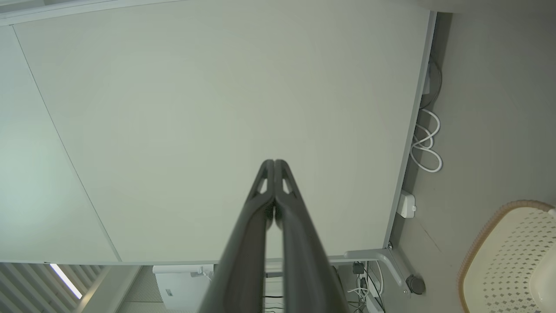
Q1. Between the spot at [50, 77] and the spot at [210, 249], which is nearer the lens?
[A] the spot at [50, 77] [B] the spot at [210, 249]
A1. [A] the spot at [50, 77]

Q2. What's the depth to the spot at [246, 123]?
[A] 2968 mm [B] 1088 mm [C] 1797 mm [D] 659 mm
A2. [D] 659 mm

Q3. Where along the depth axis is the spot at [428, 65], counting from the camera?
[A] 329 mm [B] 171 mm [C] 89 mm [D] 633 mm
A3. [D] 633 mm

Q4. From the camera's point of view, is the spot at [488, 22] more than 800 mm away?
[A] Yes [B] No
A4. [B] No

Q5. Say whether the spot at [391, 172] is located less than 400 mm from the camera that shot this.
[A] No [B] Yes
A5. [A] No

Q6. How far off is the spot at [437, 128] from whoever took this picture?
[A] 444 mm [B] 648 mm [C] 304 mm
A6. [B] 648 mm

